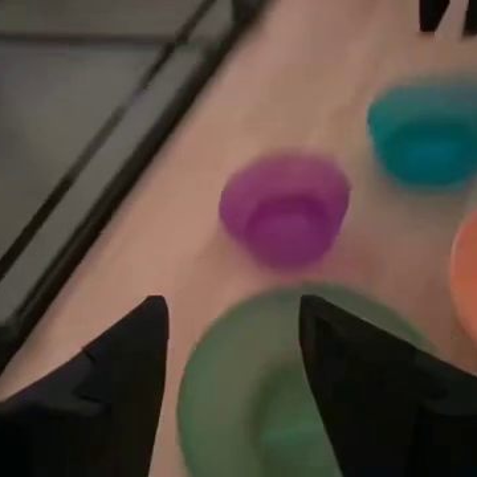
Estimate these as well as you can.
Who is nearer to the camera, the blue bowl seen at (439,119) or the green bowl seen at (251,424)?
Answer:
the green bowl
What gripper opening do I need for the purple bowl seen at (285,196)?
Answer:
11.6 cm
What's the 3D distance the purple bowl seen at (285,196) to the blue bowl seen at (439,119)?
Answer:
17.5 cm
